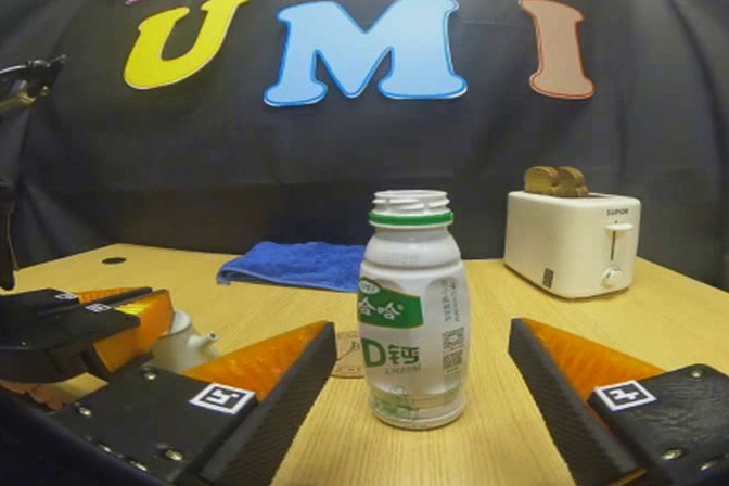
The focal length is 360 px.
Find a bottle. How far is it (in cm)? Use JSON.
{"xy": [411, 298], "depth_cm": 16.1}
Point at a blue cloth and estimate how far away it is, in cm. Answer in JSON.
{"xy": [315, 264], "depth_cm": 53.0}
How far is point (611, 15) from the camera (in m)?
0.53
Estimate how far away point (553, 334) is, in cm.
12.7
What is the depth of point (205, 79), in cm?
56.6
